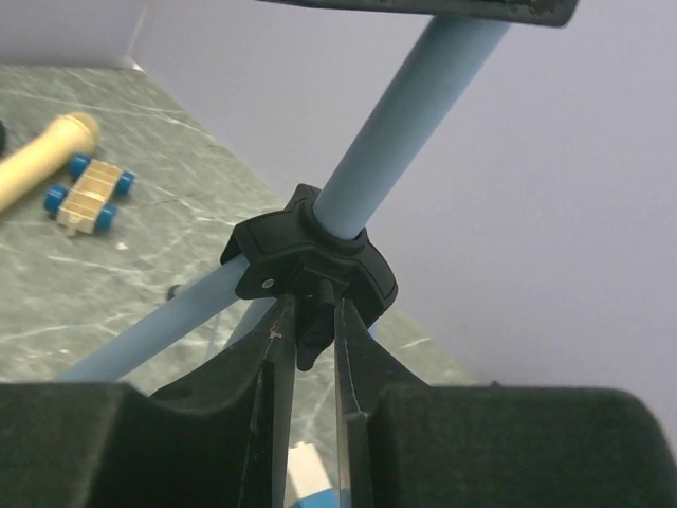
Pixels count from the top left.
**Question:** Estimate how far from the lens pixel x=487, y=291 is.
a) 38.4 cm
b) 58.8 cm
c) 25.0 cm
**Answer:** b) 58.8 cm

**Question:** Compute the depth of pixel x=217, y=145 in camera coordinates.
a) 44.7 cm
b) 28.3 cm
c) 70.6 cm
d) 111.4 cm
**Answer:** c) 70.6 cm

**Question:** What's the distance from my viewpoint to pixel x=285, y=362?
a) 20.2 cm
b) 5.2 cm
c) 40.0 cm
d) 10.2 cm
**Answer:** d) 10.2 cm

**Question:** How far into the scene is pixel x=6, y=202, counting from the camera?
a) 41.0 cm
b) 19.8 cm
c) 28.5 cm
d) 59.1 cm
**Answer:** a) 41.0 cm

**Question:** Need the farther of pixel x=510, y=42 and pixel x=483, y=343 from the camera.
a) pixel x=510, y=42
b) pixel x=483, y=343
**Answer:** b) pixel x=483, y=343

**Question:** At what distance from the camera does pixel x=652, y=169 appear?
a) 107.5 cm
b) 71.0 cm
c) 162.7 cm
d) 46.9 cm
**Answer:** d) 46.9 cm

